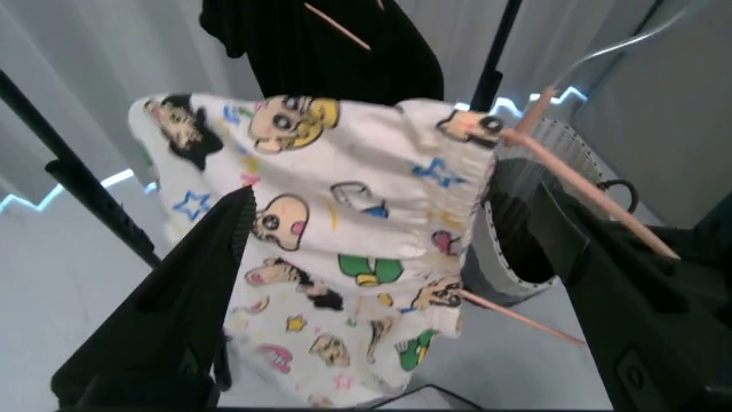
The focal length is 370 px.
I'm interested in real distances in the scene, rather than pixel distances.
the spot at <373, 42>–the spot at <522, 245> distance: 1019 mm
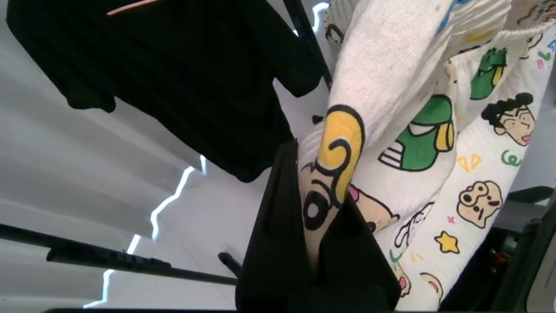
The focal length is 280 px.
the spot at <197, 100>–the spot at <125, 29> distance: 174 mm
